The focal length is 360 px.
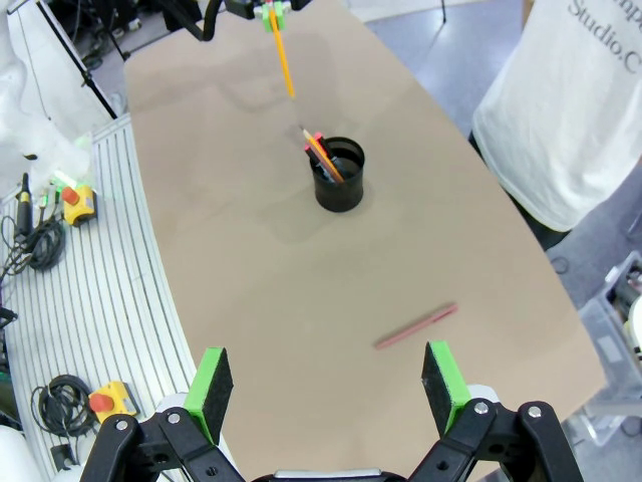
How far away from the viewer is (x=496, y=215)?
0.58 metres

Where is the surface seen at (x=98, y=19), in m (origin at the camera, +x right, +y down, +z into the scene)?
(-1.967, -2.029, 2.327)

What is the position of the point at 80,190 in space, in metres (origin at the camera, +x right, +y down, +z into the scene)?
(-0.612, -0.150, 0.780)

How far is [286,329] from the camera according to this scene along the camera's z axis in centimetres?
54.3

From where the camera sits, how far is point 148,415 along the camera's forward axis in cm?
63.3

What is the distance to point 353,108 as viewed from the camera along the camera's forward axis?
26.79 inches

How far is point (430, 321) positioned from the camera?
52.4cm

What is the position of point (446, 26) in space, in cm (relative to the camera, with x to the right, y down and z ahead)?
(86.7, -153.5, 208.7)

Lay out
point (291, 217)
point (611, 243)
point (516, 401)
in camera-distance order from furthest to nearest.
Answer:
point (611, 243), point (291, 217), point (516, 401)

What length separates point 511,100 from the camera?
0.61m

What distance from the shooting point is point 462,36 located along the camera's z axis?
2.04m

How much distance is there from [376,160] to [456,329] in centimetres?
32.2

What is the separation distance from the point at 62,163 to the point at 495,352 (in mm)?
1049

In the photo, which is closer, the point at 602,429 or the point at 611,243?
the point at 602,429

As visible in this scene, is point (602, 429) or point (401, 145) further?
point (602, 429)

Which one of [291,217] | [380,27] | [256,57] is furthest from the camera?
[380,27]

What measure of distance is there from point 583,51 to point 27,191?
1376 mm

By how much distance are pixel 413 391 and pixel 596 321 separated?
130.2cm

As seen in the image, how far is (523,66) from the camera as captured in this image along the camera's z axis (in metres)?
0.55

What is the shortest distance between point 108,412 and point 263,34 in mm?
911

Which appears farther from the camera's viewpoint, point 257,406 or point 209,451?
point 257,406

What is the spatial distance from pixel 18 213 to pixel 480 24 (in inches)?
111.64

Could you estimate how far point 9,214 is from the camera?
0.84 metres
